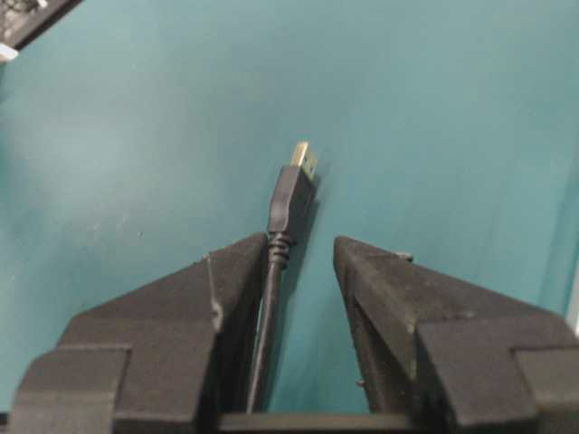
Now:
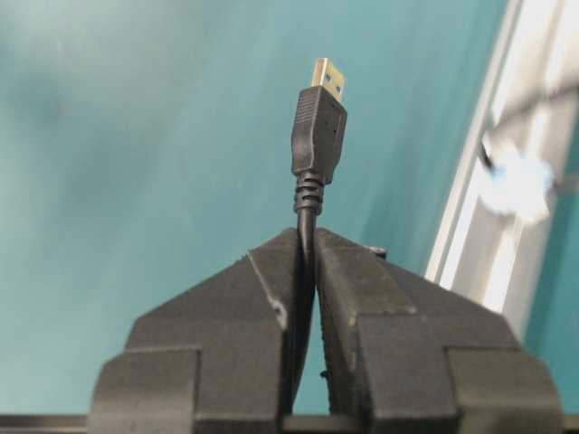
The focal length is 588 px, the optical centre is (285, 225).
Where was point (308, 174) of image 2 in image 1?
moved
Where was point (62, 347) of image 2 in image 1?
out of view
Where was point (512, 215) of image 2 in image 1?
out of view
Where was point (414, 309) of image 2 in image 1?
on the gripper
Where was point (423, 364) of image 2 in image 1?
on the gripper
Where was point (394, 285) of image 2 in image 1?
on the gripper
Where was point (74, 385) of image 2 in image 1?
out of view
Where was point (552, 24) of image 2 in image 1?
out of view
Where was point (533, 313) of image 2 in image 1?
out of view
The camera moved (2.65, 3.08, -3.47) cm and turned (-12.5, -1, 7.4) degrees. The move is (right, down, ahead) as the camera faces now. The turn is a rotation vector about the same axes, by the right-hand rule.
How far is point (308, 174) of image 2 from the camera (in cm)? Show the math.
In image 1: it moved, so can't triangulate
Depth ≈ 15.6 cm
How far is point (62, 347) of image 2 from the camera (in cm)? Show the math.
In image 1: out of view, so can't triangulate
Depth ≈ 19.7 cm
